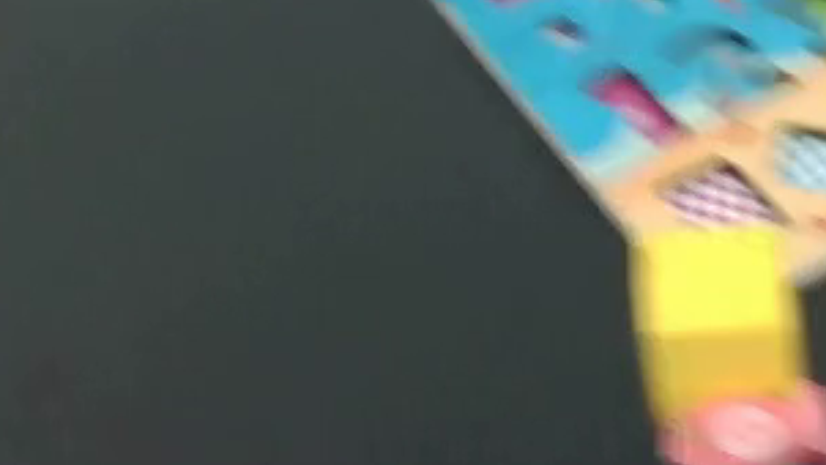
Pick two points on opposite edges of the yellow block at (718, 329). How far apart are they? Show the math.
Physical size ~ 4.3 cm
Edges: (702, 231), (730, 396)
Size in pixels = sqrt((730 - 702)**2 + (396 - 231)**2) = 167 px
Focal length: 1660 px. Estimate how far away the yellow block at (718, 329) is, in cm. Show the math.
Distance from the camera = focal length * physical size / size in pixels = 1660 * 4.3 / 167 = 42.7 cm
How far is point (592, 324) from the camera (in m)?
0.46
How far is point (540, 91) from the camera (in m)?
0.54
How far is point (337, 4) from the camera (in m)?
0.60
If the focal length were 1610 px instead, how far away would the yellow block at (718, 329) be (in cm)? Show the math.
Distance from the camera = focal length * physical size / size in pixels = 1610 * 4.3 / 167 = 41.5 cm
